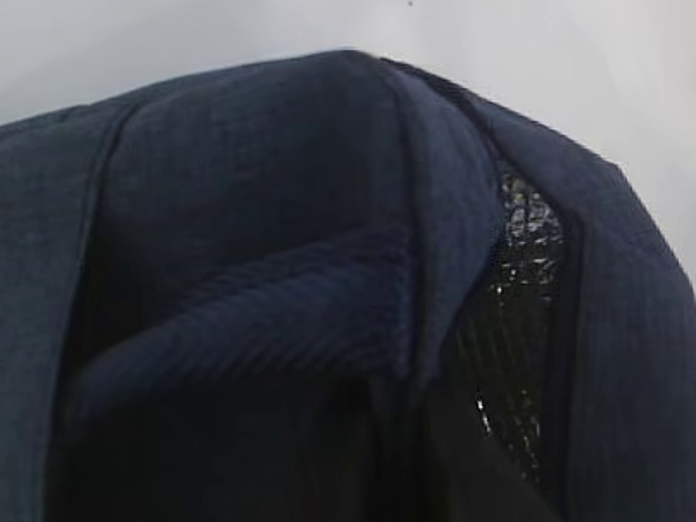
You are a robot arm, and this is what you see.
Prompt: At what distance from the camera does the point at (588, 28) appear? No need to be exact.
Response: 49 centimetres

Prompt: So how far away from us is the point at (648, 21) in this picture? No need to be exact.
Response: 53 centimetres

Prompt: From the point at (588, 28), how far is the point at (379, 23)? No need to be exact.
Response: 16 centimetres

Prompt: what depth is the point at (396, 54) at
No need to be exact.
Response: 41 centimetres

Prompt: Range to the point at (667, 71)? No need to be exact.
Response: 53 centimetres

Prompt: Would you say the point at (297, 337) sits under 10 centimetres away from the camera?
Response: No

